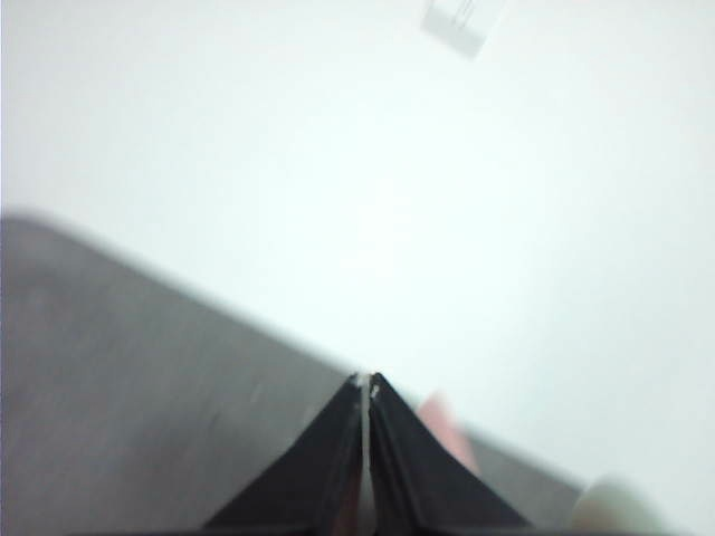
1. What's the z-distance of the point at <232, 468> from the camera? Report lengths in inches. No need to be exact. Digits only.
17
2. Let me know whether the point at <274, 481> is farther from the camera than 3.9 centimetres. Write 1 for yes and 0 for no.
1
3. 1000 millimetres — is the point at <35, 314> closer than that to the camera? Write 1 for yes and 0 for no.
1
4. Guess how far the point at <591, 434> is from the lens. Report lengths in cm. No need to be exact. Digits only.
82
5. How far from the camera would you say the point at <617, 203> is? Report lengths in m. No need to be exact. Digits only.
0.74
